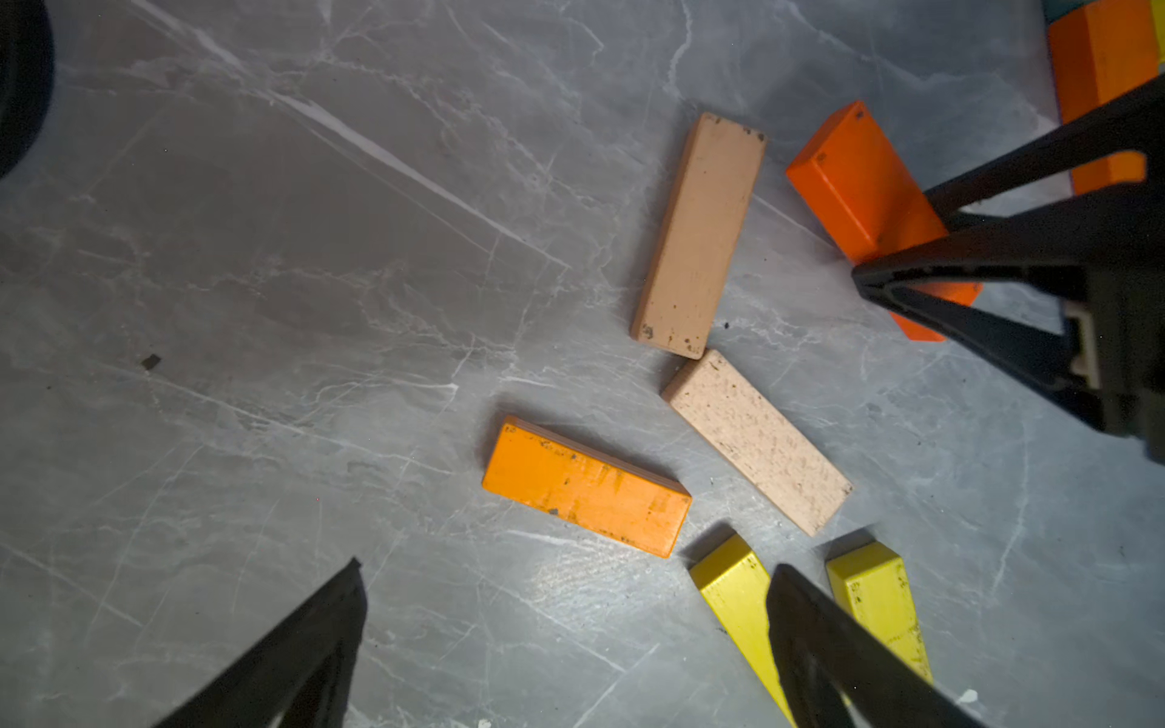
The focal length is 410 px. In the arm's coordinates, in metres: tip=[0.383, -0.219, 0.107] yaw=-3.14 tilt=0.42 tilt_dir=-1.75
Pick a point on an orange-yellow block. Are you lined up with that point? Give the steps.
Orange-yellow block: at (543, 471)
Spot straight below the gripper: (556, 478)
Offset right in the image ≈ -0.005 m
Offset up in the image ≈ 0.002 m
Image right, in the arm's axes = (cos(yaw), sin(yaw)) = (cos(-3.14), sin(-3.14)) = (-1.000, -0.002)
Image up, in the arm's axes = (-sin(yaw), cos(yaw)) = (0.002, -1.000)
Move = offset right × image right + offset up × image up = -0.005 × (-1.000, -0.002) + 0.002 × (0.002, -1.000) = (0.005, -0.002) m
New position = tip + move = (0.383, -0.219) + (0.005, -0.002) = (0.388, -0.221) m
Length of the move = √(0.005² + (-0.002)²) = 0.005 m
Lined up (within 0.02 m)? 0.005 < 0.02, so yes
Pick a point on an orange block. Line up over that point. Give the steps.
Orange block: at (847, 173)
Spot straight below the gripper: (556, 478)
Offset right in the image ≈ 0.104 m
Offset up in the image ≈ 0.110 m
Image right, in the arm's axes = (cos(yaw), sin(yaw)) = (cos(-3.14), sin(-3.14)) = (-1.000, -0.002)
Image up, in the arm's axes = (-sin(yaw), cos(yaw)) = (0.002, -1.000)
Move = offset right × image right + offset up × image up = 0.104 × (-1.000, -0.002) + 0.110 × (0.002, -1.000) = (-0.104, -0.110) m
New position = tip + move = (0.383, -0.219) + (-0.104, -0.110) = (0.279, -0.329) m
Length of the move = √((-0.104)² + (-0.110)²) = 0.151 m
Lined up before the move (within 0.02 m)? 0.151 ≥ 0.02, so no
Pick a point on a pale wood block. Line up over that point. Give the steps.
Pale wood block: at (713, 398)
Spot straight below the gripper: (556, 478)
Offset right in the image ≈ 0.066 m
Offset up in the image ≈ 0.030 m
Image right, in the arm's axes = (cos(yaw), sin(yaw)) = (cos(-3.14), sin(-3.14)) = (-1.000, -0.002)
Image up, in the arm's axes = (-sin(yaw), cos(yaw)) = (0.002, -1.000)
Move = offset right × image right + offset up × image up = 0.066 × (-1.000, -0.002) + 0.030 × (0.002, -1.000) = (-0.066, -0.030) m
New position = tip + move = (0.383, -0.219) + (-0.066, -0.030) = (0.317, -0.249) m
Length of the move = √((-0.066)² + (-0.030)²) = 0.072 m
Lined up before the move (within 0.02 m)? 0.072 ≥ 0.02, so no
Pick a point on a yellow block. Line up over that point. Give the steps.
Yellow block: at (867, 574)
Spot straight below the gripper: (556, 478)
Offset right in the image ≈ 0.139 m
Offset up in the image ≈ -0.045 m
Image right, in the arm's axes = (cos(yaw), sin(yaw)) = (cos(-3.14), sin(-3.14)) = (-1.000, -0.002)
Image up, in the arm's axes = (-sin(yaw), cos(yaw)) = (0.002, -1.000)
Move = offset right × image right + offset up × image up = 0.139 × (-1.000, -0.002) + (-0.045) × (0.002, -1.000) = (-0.139, 0.045) m
New position = tip + move = (0.383, -0.219) + (-0.139, 0.045) = (0.244, -0.174) m
Length of the move = √((-0.139)² + 0.045²) = 0.146 m
Lined up before the move (within 0.02 m)? 0.146 ≥ 0.02, so no
